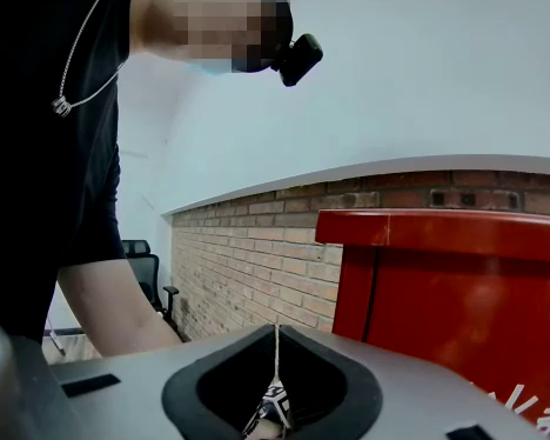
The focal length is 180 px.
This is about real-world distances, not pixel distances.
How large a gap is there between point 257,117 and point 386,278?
724mm

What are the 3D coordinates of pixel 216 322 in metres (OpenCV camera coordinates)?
(-0.383, 0.662, 1.023)

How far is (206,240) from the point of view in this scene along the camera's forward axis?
121.5cm

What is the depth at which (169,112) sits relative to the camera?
202.9 cm

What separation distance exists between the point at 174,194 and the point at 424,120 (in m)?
1.608

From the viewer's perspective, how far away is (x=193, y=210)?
1.455 m

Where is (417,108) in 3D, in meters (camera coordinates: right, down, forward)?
(0.288, -0.234, 0.277)

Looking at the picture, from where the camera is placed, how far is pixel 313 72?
18.84 inches

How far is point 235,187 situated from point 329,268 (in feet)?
1.546

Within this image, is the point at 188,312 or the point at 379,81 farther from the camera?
the point at 188,312

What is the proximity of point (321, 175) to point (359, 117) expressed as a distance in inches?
6.96

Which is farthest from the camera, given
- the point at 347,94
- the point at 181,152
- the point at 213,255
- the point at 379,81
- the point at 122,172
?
the point at 122,172

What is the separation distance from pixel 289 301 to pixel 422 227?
636 millimetres

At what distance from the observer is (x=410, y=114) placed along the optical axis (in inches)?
11.34

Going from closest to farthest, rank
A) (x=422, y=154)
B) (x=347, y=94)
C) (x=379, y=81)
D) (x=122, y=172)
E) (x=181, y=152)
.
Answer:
(x=422, y=154) < (x=379, y=81) < (x=347, y=94) < (x=181, y=152) < (x=122, y=172)

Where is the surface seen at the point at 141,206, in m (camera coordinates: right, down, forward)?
(-1.546, -0.179, 1.813)

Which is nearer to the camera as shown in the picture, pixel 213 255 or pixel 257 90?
pixel 257 90

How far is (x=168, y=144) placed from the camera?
190.3cm

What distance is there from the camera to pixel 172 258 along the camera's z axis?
73.70 inches

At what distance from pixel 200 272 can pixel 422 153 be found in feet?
4.554

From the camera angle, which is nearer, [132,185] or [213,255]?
[213,255]

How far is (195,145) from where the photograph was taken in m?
1.149

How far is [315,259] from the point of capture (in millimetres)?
579
